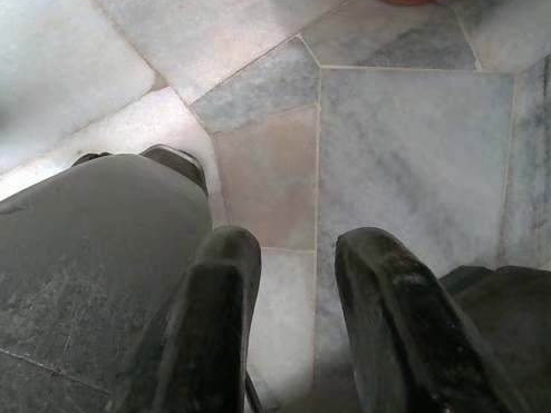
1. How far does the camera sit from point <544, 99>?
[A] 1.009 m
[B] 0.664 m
[B] 0.664 m
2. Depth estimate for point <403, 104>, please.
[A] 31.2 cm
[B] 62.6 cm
[B] 62.6 cm
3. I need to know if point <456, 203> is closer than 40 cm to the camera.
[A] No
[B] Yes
[A] No
